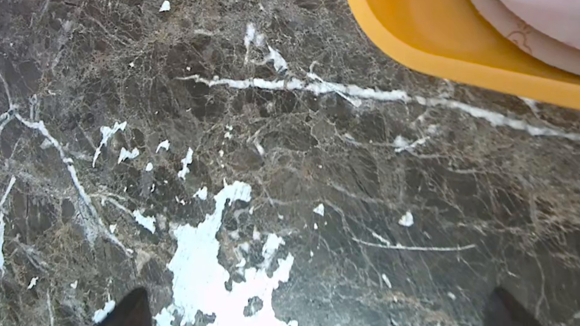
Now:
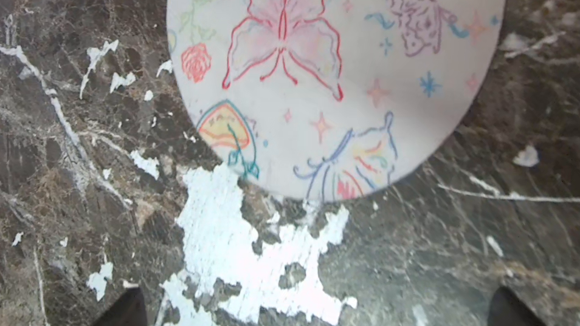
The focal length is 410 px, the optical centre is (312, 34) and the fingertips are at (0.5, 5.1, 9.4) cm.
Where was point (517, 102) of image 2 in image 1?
[401, 182]
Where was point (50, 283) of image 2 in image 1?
[60, 319]
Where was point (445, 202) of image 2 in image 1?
[356, 250]
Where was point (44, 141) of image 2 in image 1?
[60, 200]
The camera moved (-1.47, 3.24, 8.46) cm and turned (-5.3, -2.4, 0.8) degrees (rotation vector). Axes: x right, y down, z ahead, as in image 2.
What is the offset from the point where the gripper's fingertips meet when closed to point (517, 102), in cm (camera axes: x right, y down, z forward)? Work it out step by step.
Same point in image 1: (401, 182)
Lens distortion: small
Without the rotation = (401, 182) rotated by (5.3, 2.4, -0.8) degrees = (418, 140)
Disparity in x = 418 - 517 = -99 px
Pixels from centre = 418 - 312 = 106 px
Depth = (focal length * move right - pixels from centre * move ahead) / disparity = (410 * (-1.47) - 106 * 8.46) / (-99) = (-602.7 - 896.76) / (-99) = -1499.46 / (-99) = 15.1 cm
Right of the camera: about 7.5 cm
Down from the camera: about 2.3 cm
Offset = (right, down, depth) - fingertips = (7.5, 2.3, 15.1) - (0.5, 5.1, 9.4) = (7.0, -2.8, 5.7) cm
Would the fingertips close on that exact spot? no
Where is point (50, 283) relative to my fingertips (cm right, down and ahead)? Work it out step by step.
Same point in image 1: (60, 319)
Lens distortion: small
Without the rotation = (60, 319) rotated by (5.3, 2.4, -0.8) degrees = (100, 263)
Disparity in x = 100 - 50 = 50 px
Pixels from centre = 100 - 312 = -212 px
Depth = (focal length * move right - pixels from centre * move ahead) / disparity = (410 * (-1.47) - (-212) * 8.46) / 50 = (-602.7 - (-1793.52)) / 50 = 1190.82 / 50 = 23.8 cm
Right of the camera: about -15.3 cm
Down from the camera: about 13.5 cm
Offset = (right, down, depth) - fingertips = (-15.3, 13.5, 23.8) - (0.5, 5.1, 9.4) = (-15.8, 8.4, 14.4) cm
Would the fingertips close on that exact spot? no
